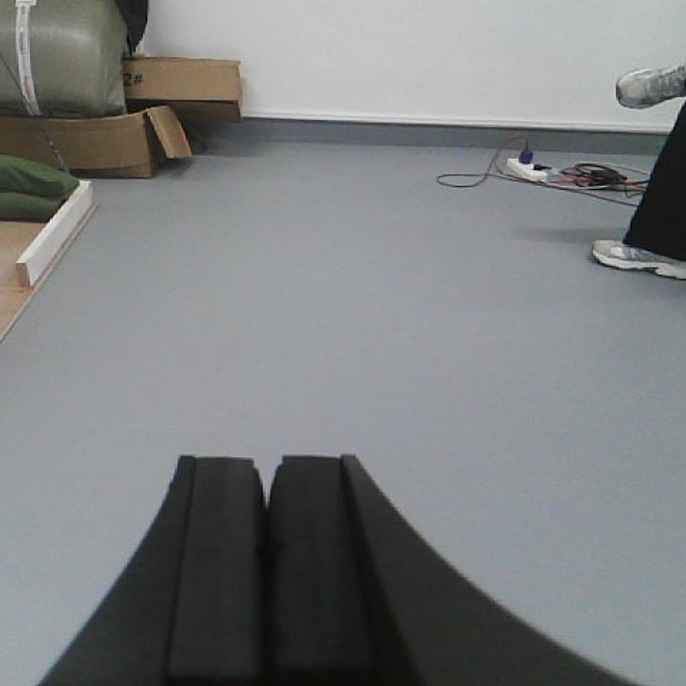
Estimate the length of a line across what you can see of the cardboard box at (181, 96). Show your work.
Real span: about 23.2 cm
Endpoints: (180, 117), (183, 59)
Span in the image = sqrt((183 - 180)^2 + (117 - 59)^2) = 58 px
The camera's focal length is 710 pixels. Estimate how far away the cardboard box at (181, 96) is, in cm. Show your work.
Distance from the camera = focal length * real span / span in the image = 710 * 23.2 / 58 = 284.0 cm
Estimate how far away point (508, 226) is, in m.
2.510
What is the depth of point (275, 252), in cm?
228.5
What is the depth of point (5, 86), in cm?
263.5
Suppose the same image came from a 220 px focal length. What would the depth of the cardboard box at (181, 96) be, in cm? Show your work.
Distance from the camera = focal length * real span / span in the image = 220 * 23.2 / 58 = 88.0 cm
